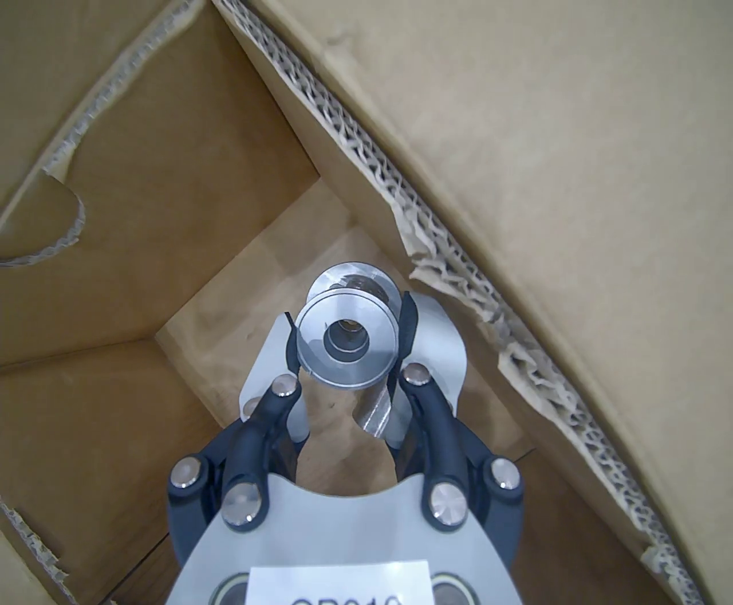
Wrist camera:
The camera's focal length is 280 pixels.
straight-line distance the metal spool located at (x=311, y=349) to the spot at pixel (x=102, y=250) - 12.6cm
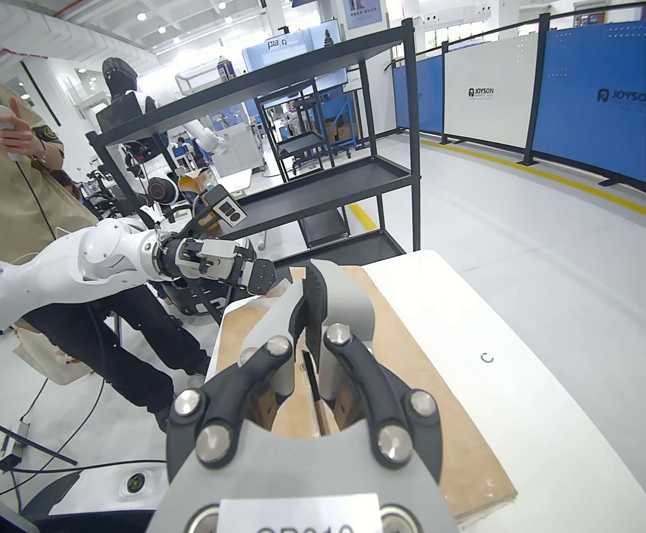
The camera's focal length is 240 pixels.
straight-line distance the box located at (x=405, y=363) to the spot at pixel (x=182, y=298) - 132.4cm
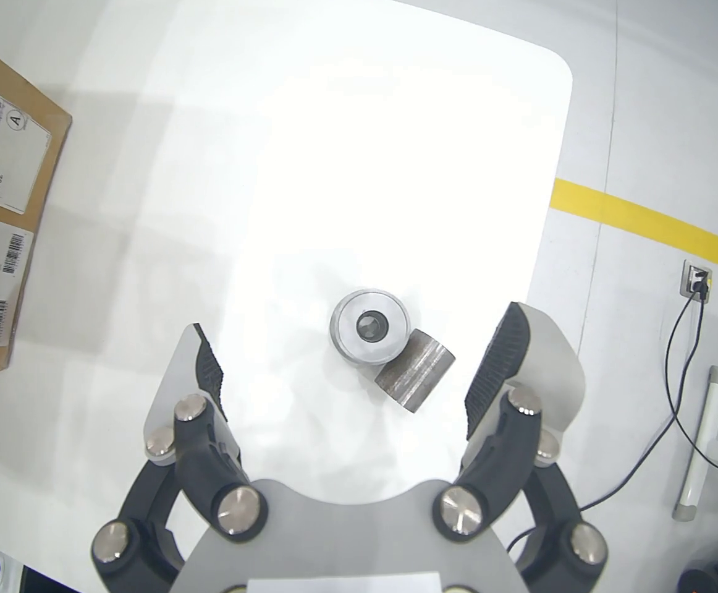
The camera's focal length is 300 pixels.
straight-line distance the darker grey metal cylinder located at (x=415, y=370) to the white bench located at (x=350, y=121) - 21.3cm
